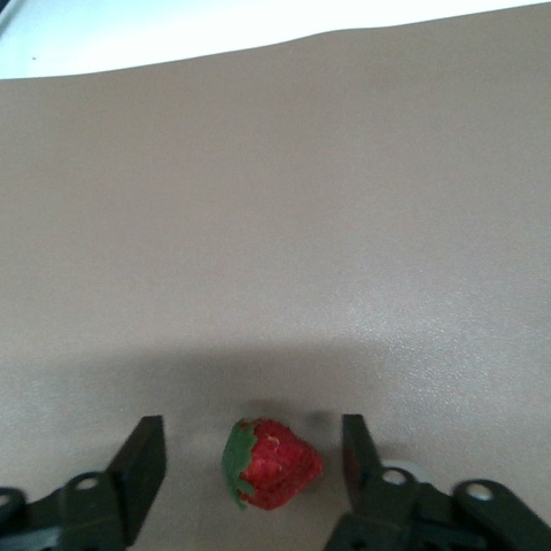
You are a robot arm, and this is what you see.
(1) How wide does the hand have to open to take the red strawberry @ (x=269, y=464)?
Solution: 3cm
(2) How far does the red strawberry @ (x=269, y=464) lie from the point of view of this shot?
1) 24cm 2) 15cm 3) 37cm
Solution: 2
